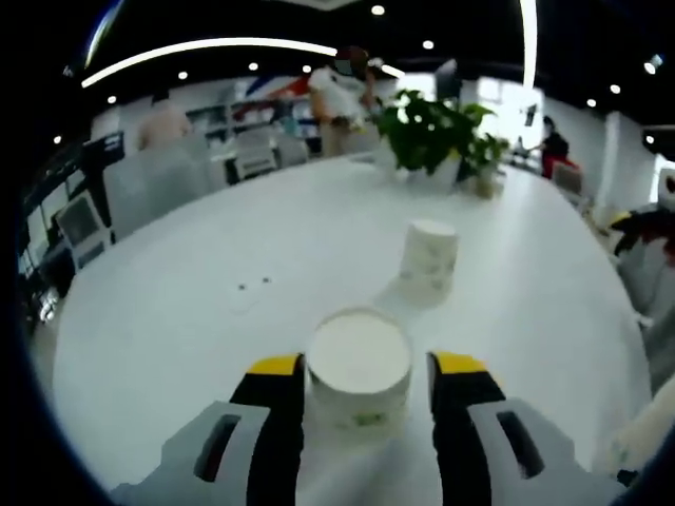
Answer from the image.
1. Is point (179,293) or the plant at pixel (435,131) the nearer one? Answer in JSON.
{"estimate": "point (179,293)"}
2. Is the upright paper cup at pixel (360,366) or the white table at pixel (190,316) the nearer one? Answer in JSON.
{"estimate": "upright paper cup"}
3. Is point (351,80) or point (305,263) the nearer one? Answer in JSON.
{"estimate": "point (305,263)"}
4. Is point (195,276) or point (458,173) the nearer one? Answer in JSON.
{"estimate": "point (195,276)"}
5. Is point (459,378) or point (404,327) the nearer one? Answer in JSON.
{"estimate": "point (459,378)"}
